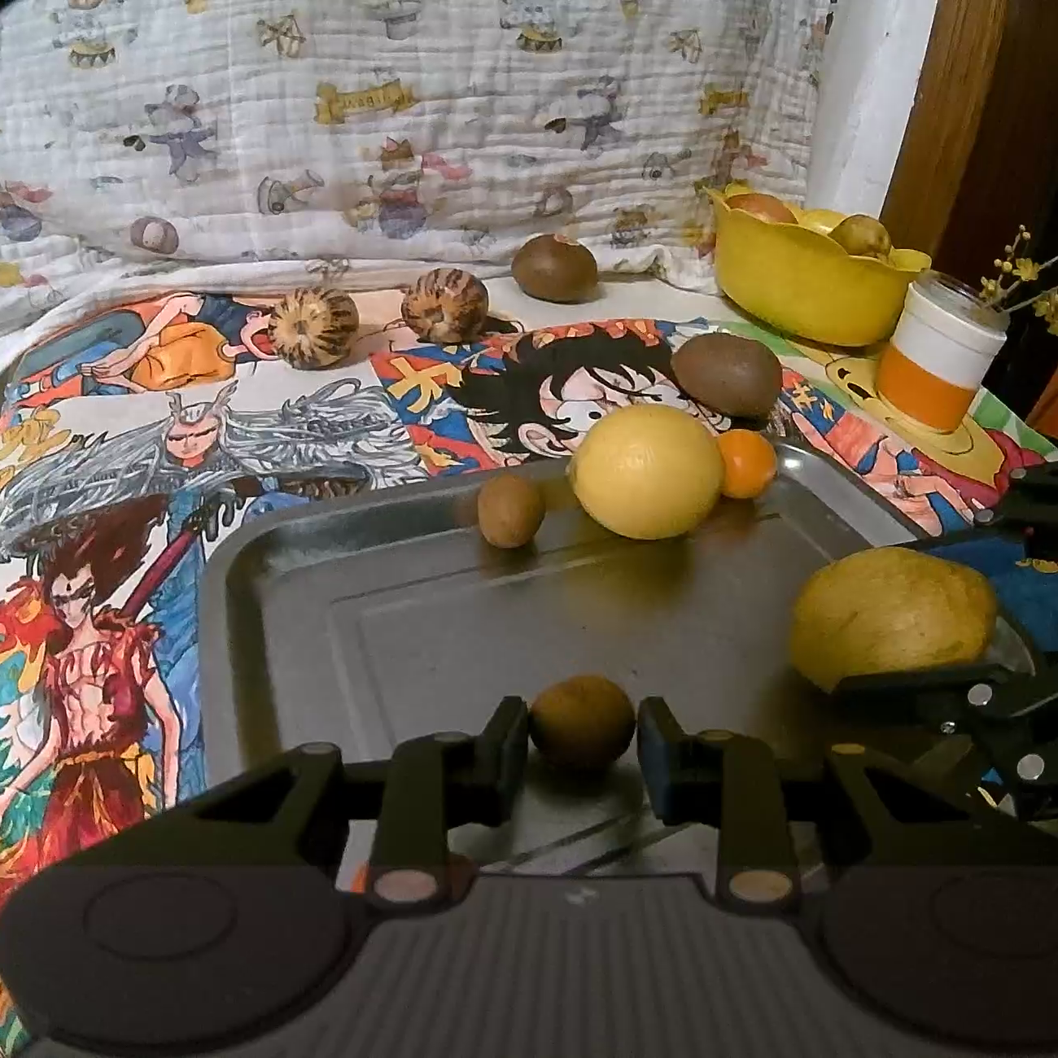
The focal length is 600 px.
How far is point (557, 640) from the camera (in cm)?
20.3
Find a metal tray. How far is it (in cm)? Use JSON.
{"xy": [294, 619], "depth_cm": 18.9}
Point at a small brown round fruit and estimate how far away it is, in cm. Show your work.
Location: (583, 721)
Endpoints: (545, 760), (617, 685)
Apparent size = sqrt((617 - 545)**2 + (760 - 685)**2) = 104 px
True size ~ 2.7 cm
Depth = focal length * true size / apparent size = 600 * 2.7 / 104 = 15.6 cm
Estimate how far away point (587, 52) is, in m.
0.332
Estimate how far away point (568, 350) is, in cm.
36.5
